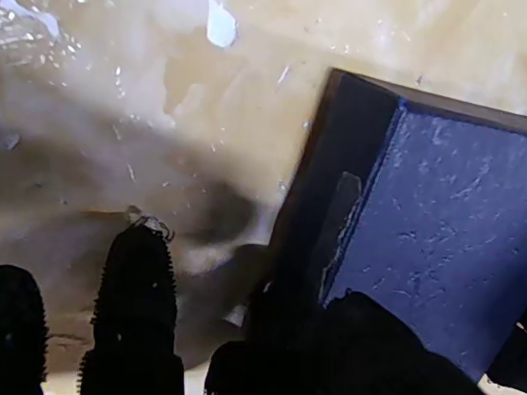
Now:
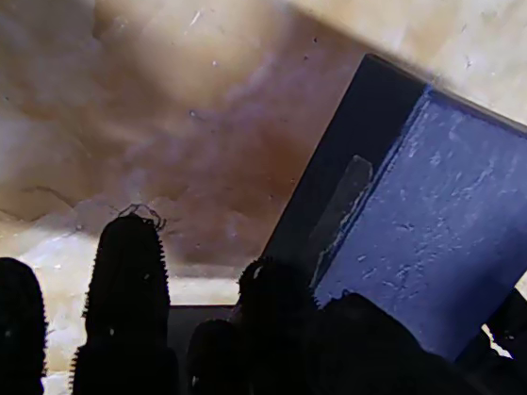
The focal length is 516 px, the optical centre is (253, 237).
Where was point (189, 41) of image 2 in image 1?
[277, 103]
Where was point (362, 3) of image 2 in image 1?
[469, 30]
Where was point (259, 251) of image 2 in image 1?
hidden
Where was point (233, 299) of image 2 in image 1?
hidden
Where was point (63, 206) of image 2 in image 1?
hidden
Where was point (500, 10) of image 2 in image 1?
out of view
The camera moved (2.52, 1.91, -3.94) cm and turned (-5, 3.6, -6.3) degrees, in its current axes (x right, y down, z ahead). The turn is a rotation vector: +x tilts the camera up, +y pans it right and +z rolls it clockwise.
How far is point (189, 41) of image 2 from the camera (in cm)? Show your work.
Same point in image 1: (277, 103)
Lens distortion: small
Corrected for the turn = (277, 103) rotated by (5, -3.6, 6.3) degrees = (262, 56)
Disparity in x = 262 - 189 = 73 px
Pixels from centre = 262 - 253 = 9 px
Depth = (focal length × move right - pixels from centre × move ahead) / disparity = (516 × 2.52 - 9 × (-3.94)) / 73 = (1300.32 - (-35.46)) / 73 = 1335.78 / 73 = 18.3 cm
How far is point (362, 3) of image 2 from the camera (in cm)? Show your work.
Same point in image 1: (469, 30)
Lens distortion: small
Corrected for the turn = (469, 30) rotated by (5, -3.6, 6.3) degrees = (463, 6)
Disparity in x = 463 - 362 = 101 px
Pixels from centre = 463 - 253 = 210 px
Depth = (focal length × move right - pixels from centre × move ahead) / disparity = (516 × 2.52 - 210 × (-3.94)) / 101 = (1300.32 - (-827.4)) / 101 = 2127.72 / 101 = 21.1 cm
